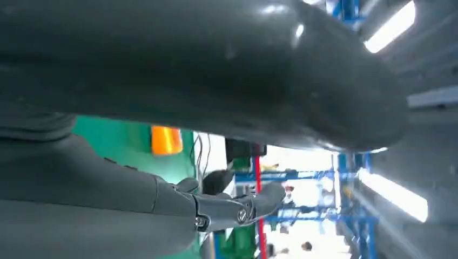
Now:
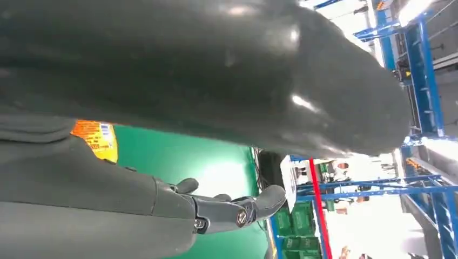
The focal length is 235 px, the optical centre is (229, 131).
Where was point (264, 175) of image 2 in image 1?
hidden
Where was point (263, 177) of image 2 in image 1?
hidden
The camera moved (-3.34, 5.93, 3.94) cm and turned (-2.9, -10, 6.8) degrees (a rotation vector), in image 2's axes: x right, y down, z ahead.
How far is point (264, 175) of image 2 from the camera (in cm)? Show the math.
In image 1: hidden, so can't triangulate
Depth ≈ 98.2 cm
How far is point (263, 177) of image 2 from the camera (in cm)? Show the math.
In image 1: hidden, so can't triangulate
Depth ≈ 98.0 cm
